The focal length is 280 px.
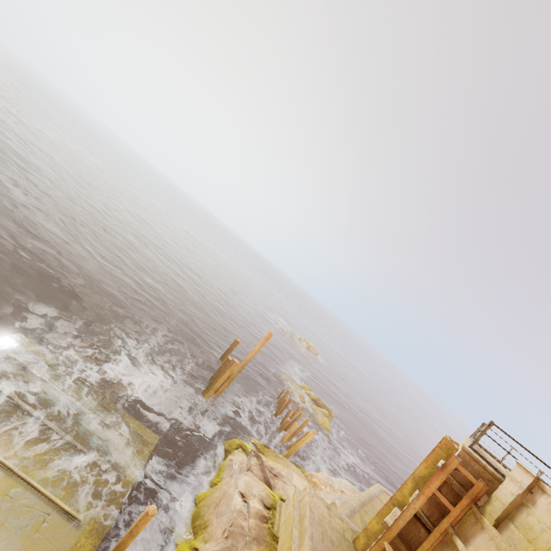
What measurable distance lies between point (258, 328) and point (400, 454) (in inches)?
1045

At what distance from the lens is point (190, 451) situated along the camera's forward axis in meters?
13.1

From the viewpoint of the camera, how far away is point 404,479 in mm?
30562

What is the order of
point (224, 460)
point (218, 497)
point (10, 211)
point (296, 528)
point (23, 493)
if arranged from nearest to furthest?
point (23, 493), point (296, 528), point (218, 497), point (224, 460), point (10, 211)

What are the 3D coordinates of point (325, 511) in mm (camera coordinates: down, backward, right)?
(8384, -9773, 1787)

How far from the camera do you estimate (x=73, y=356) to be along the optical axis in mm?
12188

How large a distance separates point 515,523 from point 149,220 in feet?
196

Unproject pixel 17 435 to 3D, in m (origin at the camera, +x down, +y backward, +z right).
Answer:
(4.64, -8.00, -7.49)

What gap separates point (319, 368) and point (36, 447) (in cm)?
4441

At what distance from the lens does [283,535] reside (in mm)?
9047

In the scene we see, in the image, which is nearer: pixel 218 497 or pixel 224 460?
pixel 218 497

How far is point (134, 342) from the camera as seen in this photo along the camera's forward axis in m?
17.4

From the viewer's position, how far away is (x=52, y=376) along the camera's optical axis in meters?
10.5

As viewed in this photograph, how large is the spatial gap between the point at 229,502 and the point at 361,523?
6057mm

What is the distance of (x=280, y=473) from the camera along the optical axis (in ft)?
42.1

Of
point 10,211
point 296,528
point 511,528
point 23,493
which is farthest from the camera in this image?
point 10,211

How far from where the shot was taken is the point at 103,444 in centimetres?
957

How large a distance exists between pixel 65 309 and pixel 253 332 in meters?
25.4

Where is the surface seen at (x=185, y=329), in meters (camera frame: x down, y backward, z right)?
(4.71, -24.12, -7.88)

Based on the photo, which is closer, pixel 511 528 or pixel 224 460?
pixel 511 528

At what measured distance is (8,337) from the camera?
1053 centimetres

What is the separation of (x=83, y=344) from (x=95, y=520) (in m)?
7.69

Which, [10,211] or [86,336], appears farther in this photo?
[10,211]
